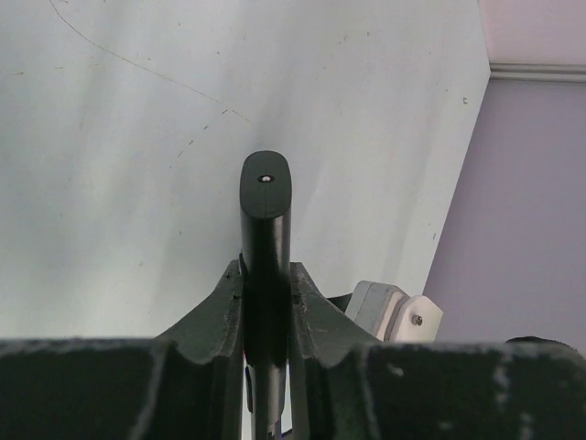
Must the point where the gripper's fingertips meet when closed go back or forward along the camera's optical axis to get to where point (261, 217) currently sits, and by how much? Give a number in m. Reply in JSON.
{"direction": "back", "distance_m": 0.052}

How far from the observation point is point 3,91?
159 millimetres

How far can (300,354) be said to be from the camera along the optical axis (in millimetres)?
70

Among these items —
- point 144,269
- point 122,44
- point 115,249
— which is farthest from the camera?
point 144,269

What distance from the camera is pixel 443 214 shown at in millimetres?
869

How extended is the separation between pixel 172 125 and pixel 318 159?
176 millimetres

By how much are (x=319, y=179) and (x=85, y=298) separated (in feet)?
0.796

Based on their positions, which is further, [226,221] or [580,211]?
[580,211]

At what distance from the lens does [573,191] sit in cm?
83.1

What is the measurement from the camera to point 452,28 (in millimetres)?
609

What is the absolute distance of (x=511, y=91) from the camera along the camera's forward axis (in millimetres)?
924

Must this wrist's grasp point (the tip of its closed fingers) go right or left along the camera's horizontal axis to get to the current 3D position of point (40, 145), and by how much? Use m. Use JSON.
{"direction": "left", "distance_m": 0.109}

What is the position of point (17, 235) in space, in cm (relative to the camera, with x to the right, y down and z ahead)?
(-12.9, 0.7, 17.8)

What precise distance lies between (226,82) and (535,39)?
0.782 metres

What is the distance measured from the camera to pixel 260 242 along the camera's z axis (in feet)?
0.333

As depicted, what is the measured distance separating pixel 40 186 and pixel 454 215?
90.1 centimetres

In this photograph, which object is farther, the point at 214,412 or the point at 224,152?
the point at 224,152

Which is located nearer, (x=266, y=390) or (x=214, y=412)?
(x=214, y=412)

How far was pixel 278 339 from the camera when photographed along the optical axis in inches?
4.82

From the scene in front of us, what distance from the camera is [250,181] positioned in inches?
4.11

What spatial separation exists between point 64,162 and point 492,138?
0.946 m

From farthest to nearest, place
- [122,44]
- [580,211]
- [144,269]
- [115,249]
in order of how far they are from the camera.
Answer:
[580,211], [144,269], [115,249], [122,44]

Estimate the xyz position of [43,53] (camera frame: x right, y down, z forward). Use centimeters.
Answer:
(-11.1, -7.4, 16.8)

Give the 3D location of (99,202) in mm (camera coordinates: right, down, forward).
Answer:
(-105, -10, 207)

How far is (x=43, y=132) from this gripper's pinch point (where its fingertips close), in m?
0.126

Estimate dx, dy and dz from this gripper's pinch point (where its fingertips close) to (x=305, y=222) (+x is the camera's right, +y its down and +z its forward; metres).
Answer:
(0.020, -0.017, 0.243)

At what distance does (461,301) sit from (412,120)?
505mm
